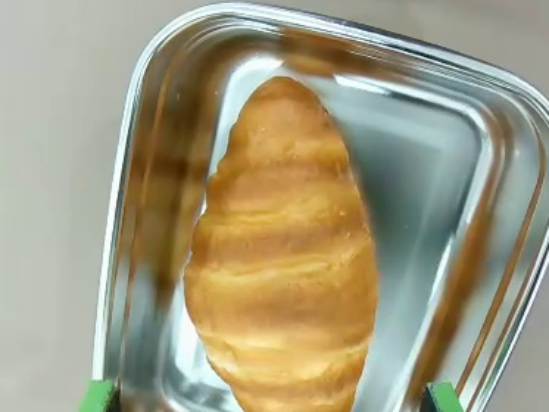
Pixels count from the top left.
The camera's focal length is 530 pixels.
Question: Measure the straight-line distance from the golden croissant near (283, 256) to the point at (379, 8).
Answer: Roughly 92mm in a straight line.

Question: Measure the straight-line distance from the point at (361, 187) to the point at (526, 292).
Answer: Roughly 74mm in a straight line.

Question: Measure the straight-line distance from the point at (389, 218) to the point at (348, 330).
Answer: Roughly 46mm in a straight line.

Question: Measure the straight-line distance from the point at (12, 306) to the point at (405, 302).
Answer: Roughly 186mm in a straight line.

Question: Answer this for the image: the point at (405, 302) closer to the camera than the golden croissant near (283, 256)? Answer yes or no.
Answer: No

Question: Is the point at (348, 330) located more distant from the camera compared to the point at (526, 292)? Answer yes or no.
Answer: Yes

Question: please estimate depth for the point at (361, 187)
Answer: Somewhere near 193mm.

